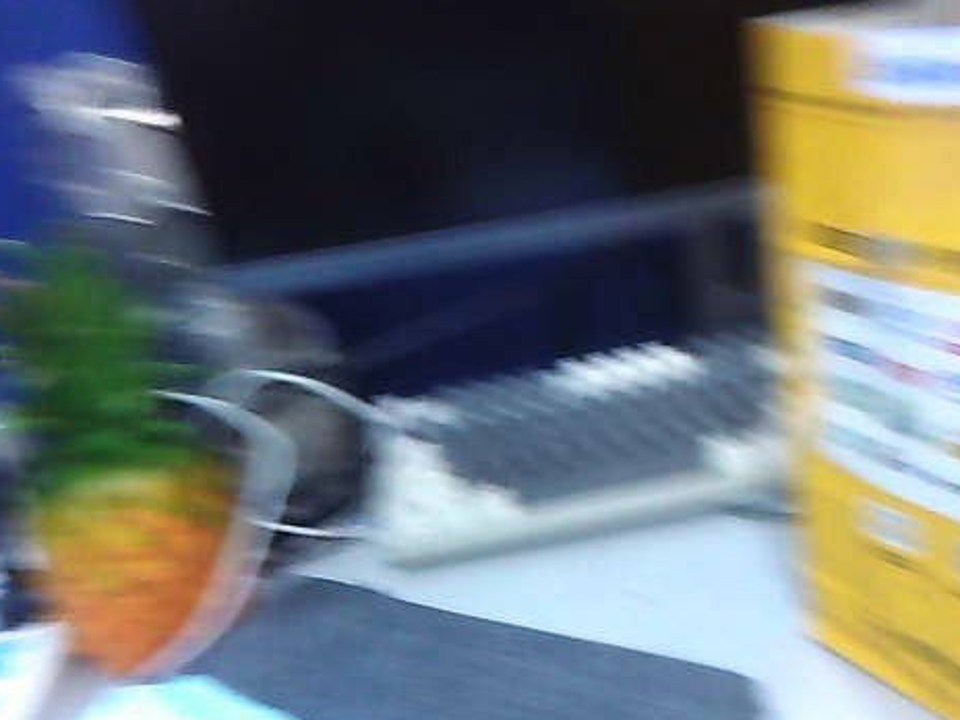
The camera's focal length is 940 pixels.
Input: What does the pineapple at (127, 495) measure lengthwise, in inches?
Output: 7.7 in.
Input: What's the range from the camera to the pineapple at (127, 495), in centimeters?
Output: 43.8 cm.
